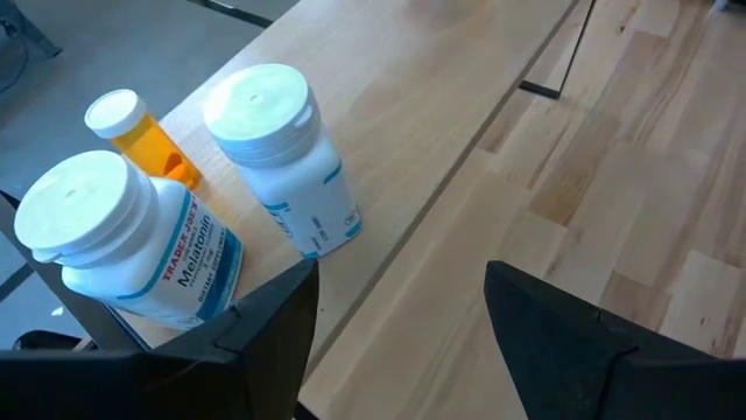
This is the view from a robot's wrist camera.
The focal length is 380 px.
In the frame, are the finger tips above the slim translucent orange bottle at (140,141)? No
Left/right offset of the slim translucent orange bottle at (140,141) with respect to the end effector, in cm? 12.9 cm to the left
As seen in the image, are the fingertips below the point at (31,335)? No
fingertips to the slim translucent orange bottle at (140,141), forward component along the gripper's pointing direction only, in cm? About 9.3 cm
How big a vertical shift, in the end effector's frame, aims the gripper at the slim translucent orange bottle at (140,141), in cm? 2.5 cm up
